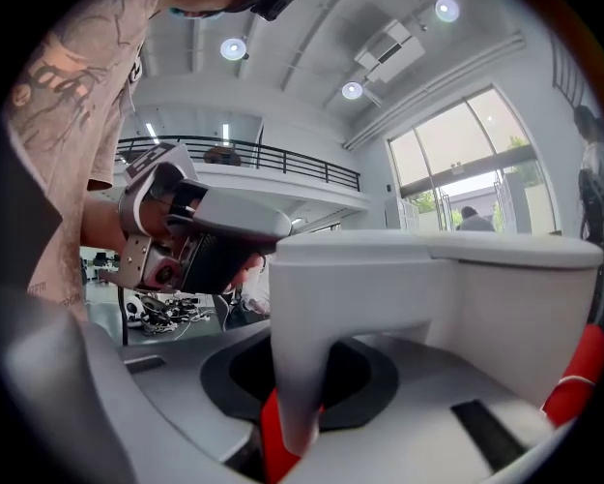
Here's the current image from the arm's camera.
[INFO] 3D dist the spot at pixel (320,151) to the spot at pixel (429,227): 3.8 meters
[INFO] 3D dist the spot at pixel (352,211) to the spot at pixel (270,180): 3.0 meters
[INFO] 3D dist the spot at pixel (217,161) to the spot at pixel (322,120): 3.6 meters
[INFO] nearer to lens (the spot at pixel (352,211) / the spot at pixel (380,222)): the spot at pixel (380,222)
[INFO] camera-to-spot at pixel (429,227) distance: 3.1 meters
[INFO] depth of the spot at pixel (270,180): 3.2 meters
[INFO] camera depth of the spot at pixel (322,120): 4.0 meters
